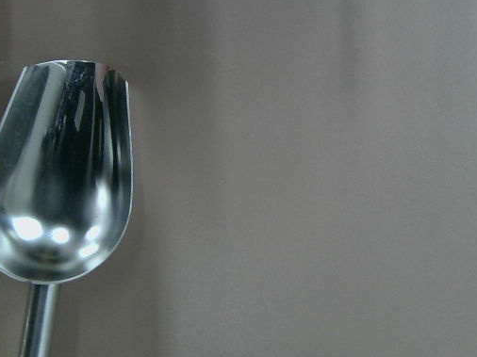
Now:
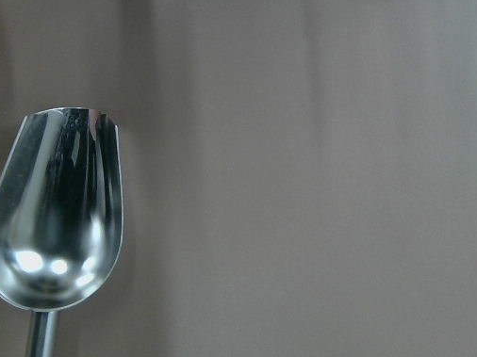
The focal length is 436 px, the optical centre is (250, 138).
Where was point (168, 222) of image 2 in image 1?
[180, 192]
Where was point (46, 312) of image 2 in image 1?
[46, 284]
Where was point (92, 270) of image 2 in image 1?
[97, 241]
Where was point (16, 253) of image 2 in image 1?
[13, 219]
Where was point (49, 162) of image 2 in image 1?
[50, 120]
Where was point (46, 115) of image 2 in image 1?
[48, 67]
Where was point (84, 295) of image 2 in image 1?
[88, 267]
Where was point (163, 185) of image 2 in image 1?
[176, 150]
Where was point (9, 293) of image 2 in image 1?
[5, 262]
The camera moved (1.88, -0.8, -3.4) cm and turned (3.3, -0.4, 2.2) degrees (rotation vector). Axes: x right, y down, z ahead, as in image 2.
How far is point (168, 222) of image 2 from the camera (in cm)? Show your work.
Match in image 1: (180, 192)
Lens distortion: small
Corrected for the turn = (180, 192) rotated by (-3.3, 0.4, -2.2) degrees = (185, 220)
Shift in x = 185 - 168 = 17 px
Pixels from centre = 185 - 250 = -65 px
Depth = (focal length * move right - pixels from centre * move ahead) / shift = (436 * 1.88 - (-65) * (-3.4)) / 17 = (819.68 - 221) / 17 = 598.68 / 17 = 35.2 cm
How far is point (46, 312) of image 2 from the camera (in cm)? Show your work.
Match in image 1: (46, 284)
Lens distortion: small
Corrected for the turn = (46, 284) rotated by (-3.3, 0.4, -2.2) degrees = (52, 320)
Shift in y = 320 - 312 = 8 px, too small to triangulate
Depth ~ 30.5 cm
